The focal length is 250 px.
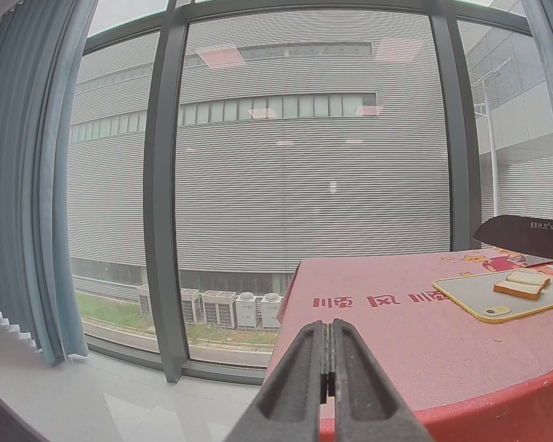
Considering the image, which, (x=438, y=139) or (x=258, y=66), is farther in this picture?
(x=258, y=66)

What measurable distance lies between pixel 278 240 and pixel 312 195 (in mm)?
265

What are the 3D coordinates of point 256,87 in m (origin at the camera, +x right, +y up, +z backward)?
(-0.112, 0.653, -1.156)

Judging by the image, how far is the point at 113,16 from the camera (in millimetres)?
1224

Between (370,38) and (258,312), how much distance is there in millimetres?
1513

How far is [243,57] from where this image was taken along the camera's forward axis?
1153mm

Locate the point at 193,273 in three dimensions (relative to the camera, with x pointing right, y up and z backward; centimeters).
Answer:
(-43.0, -27.1, -129.6)

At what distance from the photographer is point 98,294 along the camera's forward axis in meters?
1.388

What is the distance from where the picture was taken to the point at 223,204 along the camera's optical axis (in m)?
1.236

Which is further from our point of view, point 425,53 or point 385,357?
point 425,53

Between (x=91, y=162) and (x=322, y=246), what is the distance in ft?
4.617

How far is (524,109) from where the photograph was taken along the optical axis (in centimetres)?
88.2

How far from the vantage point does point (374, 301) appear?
0.401 metres

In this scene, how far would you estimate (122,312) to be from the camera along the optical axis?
1.357 meters

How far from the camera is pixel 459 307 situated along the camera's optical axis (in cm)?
32.0

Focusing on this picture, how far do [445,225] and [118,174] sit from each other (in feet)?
5.645

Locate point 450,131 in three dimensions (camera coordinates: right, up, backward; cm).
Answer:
(82.3, 42.0, -98.1)

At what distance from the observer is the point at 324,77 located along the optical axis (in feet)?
3.595

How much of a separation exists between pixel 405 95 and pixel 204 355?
5.671 ft

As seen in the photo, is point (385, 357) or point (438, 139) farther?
point (438, 139)

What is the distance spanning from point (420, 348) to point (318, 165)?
38.74 inches
